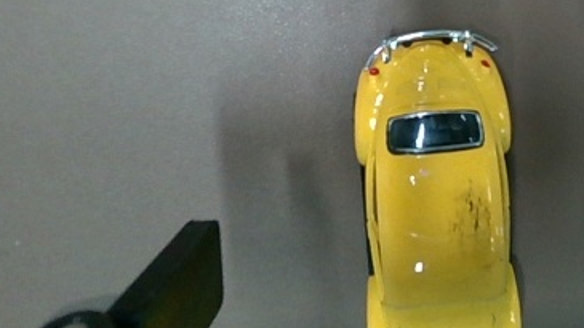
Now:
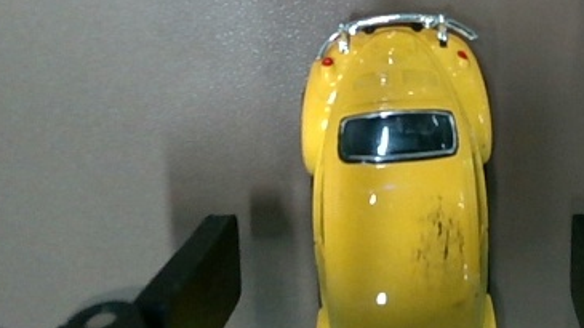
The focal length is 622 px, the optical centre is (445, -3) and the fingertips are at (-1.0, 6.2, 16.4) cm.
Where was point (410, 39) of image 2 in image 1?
[441, 51]
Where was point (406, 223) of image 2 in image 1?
[444, 202]
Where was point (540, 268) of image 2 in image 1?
[554, 240]
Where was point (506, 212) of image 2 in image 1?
[524, 192]
